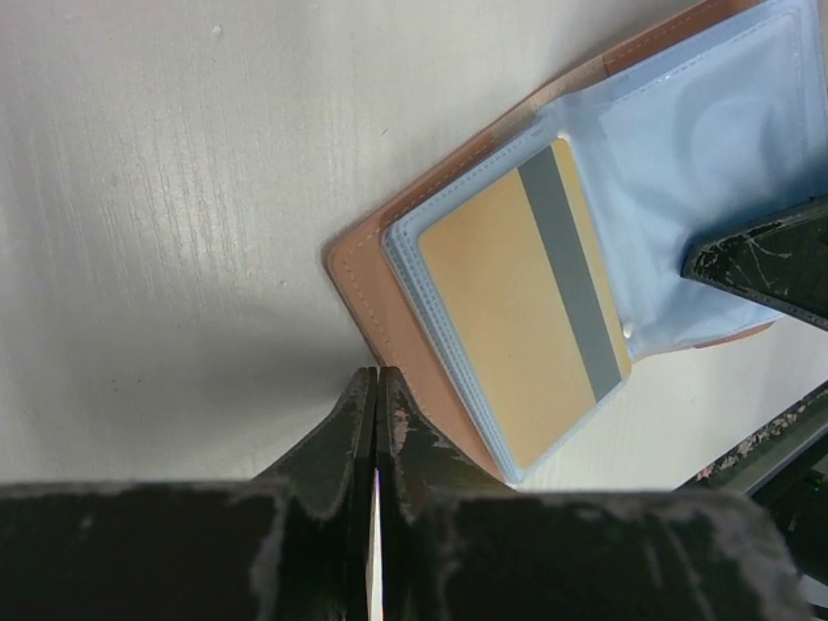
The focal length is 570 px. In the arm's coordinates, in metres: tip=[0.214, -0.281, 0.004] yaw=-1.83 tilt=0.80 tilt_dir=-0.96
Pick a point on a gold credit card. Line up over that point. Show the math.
Gold credit card: pixel (511, 254)
Going straight down, the gripper lands at: (365, 371)
Gap right in the picture ≈ 0.041 m
Gap up in the picture ≈ 0.029 m
Picture right, in the arm's axes = (cos(yaw), sin(yaw)) = (cos(-1.83), sin(-1.83)) = (-0.256, -0.967)
Picture up, in the arm's axes = (-sin(yaw), cos(yaw)) = (0.967, -0.256)
Move = gap right × picture right + gap up × picture up = 0.041 × (-0.256, -0.967) + 0.029 × (0.967, -0.256) = (0.018, -0.047) m
New position = tip + move = (0.214, -0.281) + (0.018, -0.047) = (0.232, -0.328) m
Length of the move = √(0.018² + (-0.047)²) = 0.050 m
Already lined up (within 0.02 m)? 0.050 ≥ 0.02, so no
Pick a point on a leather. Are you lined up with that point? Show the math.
Leather: pixel (360, 273)
Going straight down, the gripper lands at: (365, 371)
Gap right in the picture ≈ -0.002 m
Gap up in the picture ≈ 0.028 m
Picture right, in the arm's axes = (cos(yaw), sin(yaw)) = (cos(-1.83), sin(-1.83)) = (-0.256, -0.967)
Picture up, in the arm's axes = (-sin(yaw), cos(yaw)) = (0.967, -0.256)
Move = gap right × picture right + gap up × picture up = -0.002 × (-0.256, -0.967) + 0.028 × (0.967, -0.256) = (0.028, -0.005) m
New position = tip + move = (0.214, -0.281) + (0.028, -0.005) = (0.242, -0.286) m
Length of the move = √(0.028² + (-0.005)²) = 0.028 m
Lined up (within 0.02 m)? 0.028 ≥ 0.02, so no
